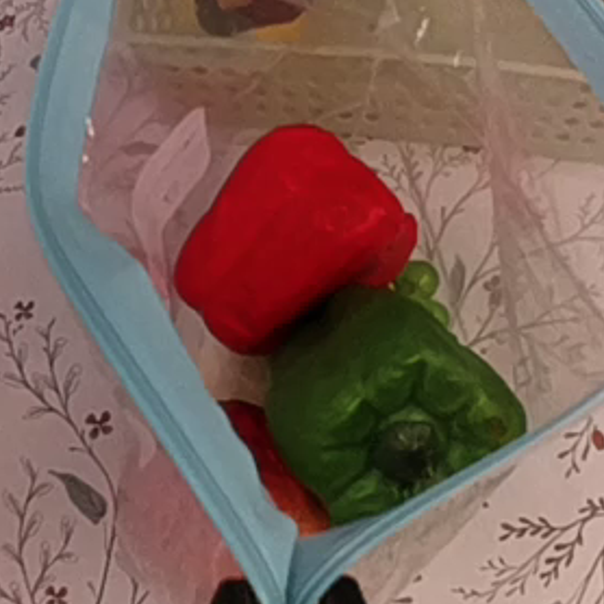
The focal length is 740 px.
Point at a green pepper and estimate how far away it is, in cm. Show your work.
Location: (381, 405)
Edge pixels: (294, 474), (455, 342)
Apparent span = sqrt((455 - 294)^2 + (474 - 342)^2) = 208 px
Real span ≈ 6.1 cm
Depth = focal length * real span / apparent span = 740 * 6.1 / 208 = 21.7 cm
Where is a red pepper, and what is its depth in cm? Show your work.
Location: (303, 224)
Edge pixels: (209, 327), (368, 167)
Apparent span = sqrt((368 - 209)^2 + (327 - 167)^2) = 226 px
Real span ≈ 8.4 cm
Depth = focal length * real span / apparent span = 740 * 8.4 / 226 = 27.5 cm
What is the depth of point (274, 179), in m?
0.27
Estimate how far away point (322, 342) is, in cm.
22.5
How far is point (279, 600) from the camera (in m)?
0.08
